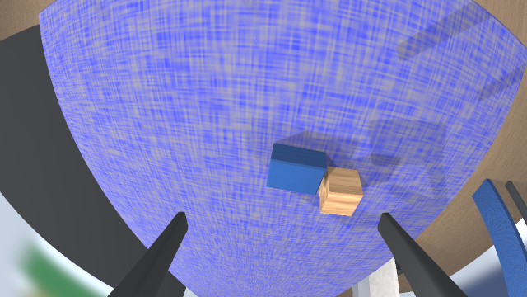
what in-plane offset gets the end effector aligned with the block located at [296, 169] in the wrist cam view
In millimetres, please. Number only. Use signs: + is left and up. [-11, +1]
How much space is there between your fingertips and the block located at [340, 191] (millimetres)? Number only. 74
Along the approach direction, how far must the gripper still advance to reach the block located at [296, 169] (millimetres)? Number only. 61
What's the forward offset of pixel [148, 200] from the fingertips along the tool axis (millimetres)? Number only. 144
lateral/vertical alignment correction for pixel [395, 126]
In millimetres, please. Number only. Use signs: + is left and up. [-88, +35]
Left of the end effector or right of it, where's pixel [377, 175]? right
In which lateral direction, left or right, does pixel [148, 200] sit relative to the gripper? left
